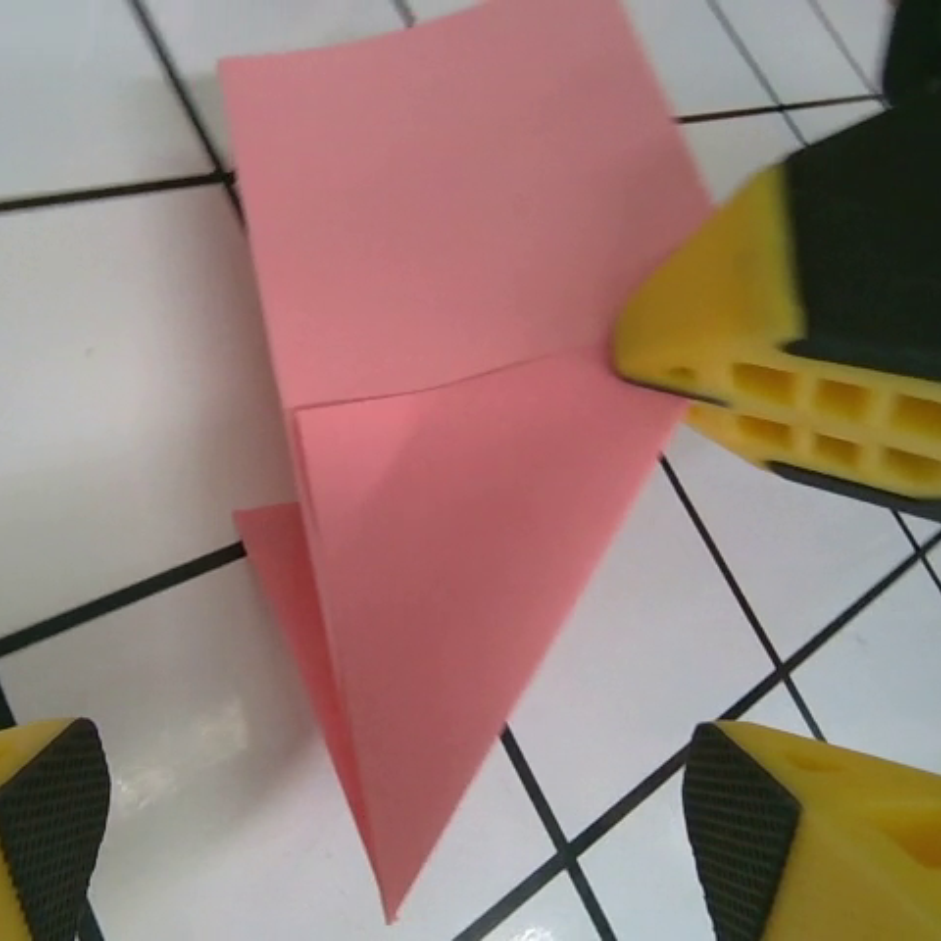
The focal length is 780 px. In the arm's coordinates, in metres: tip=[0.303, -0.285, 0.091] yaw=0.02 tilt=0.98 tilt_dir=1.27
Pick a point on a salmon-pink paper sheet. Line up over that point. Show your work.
Salmon-pink paper sheet: pixel (463, 185)
Going straight down, the gripper lands at: (226, 792)
Error right in the image ≈ 0.030 m
Error up in the image ≈ 0.127 m
Image right, in the arm's axes = (cos(yaw), sin(yaw)) = (cos(0.02), sin(0.02)) = (1.000, 0.020)
Image up, in the arm's axes = (-sin(yaw), cos(yaw)) = (-0.020, 1.000)
Move = error right × image right + error up × image up = 0.030 × (1.000, 0.020) + 0.127 × (-0.020, 1.000) = (0.027, 0.128) m
New position = tip + move = (0.303, -0.285) + (0.027, 0.128) = (0.330, -0.157) m
Distance to move = √(0.027² + 0.128²) = 0.131 m
Lined up to begin with (within 0.02 m)? 0.131 ≥ 0.02, so no
